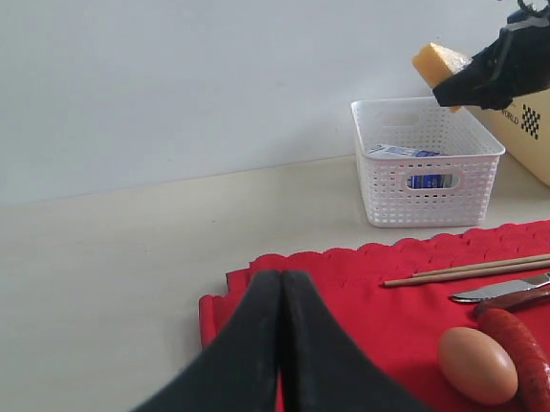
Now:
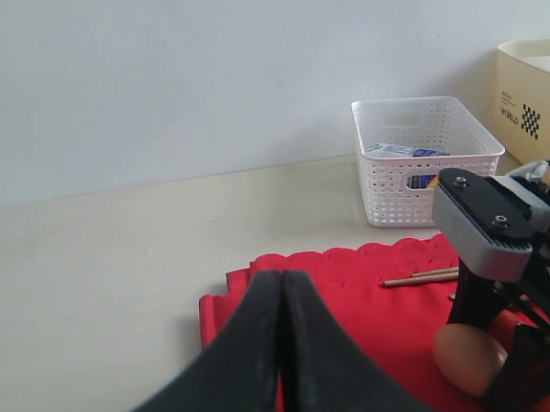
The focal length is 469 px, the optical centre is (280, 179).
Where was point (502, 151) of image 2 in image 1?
[503, 151]
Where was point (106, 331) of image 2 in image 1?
[106, 332]
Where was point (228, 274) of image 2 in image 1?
[227, 275]
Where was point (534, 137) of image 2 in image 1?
[534, 137]
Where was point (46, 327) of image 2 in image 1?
[45, 328]
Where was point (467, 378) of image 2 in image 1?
[468, 378]
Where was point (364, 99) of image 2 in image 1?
[364, 100]
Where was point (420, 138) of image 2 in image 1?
[419, 138]
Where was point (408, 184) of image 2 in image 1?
[409, 185]
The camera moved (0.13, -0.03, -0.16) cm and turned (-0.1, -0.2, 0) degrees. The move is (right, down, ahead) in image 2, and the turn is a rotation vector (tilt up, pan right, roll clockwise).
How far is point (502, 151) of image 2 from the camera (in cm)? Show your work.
Match in image 1: (503, 151)
Lens distortion: small
Corrected for the turn = (503, 151) rotated by (0.1, 0.2, 0) degrees = (505, 150)
Disparity in x = 505 − 502 = 3 px, too small to triangulate
Depth by eye ≈ 50.3 cm
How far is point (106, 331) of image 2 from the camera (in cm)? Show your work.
Match in image 1: (106, 332)
Lens distortion: small
Corrected for the turn = (106, 332) rotated by (0.1, 0.2, 0) degrees = (108, 331)
Disparity in x = 108 − 106 = 2 px, too small to triangulate
Depth by eye ≈ 43.0 cm
